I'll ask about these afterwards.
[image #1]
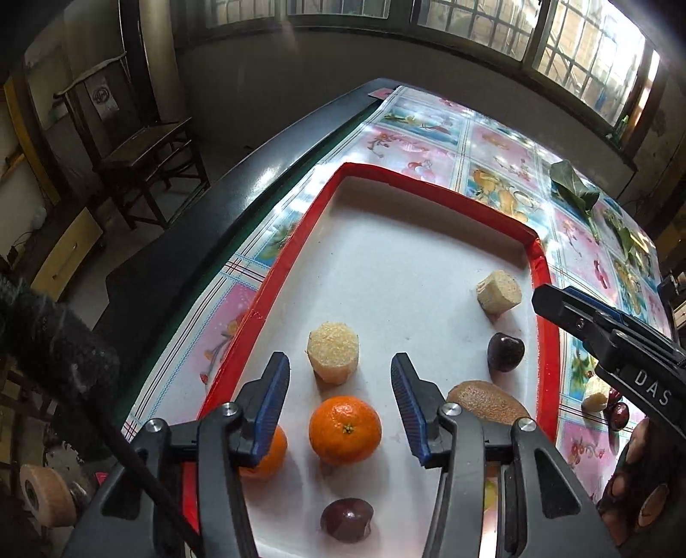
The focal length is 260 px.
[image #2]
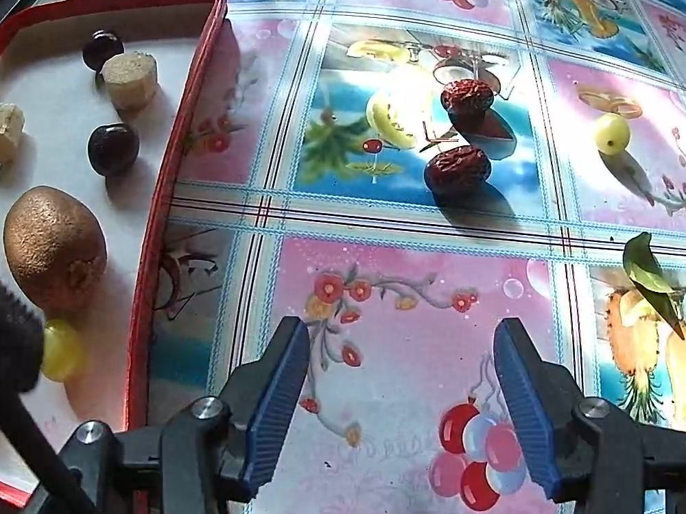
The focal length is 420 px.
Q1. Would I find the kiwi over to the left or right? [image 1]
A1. Right

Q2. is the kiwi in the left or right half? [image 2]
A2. Left

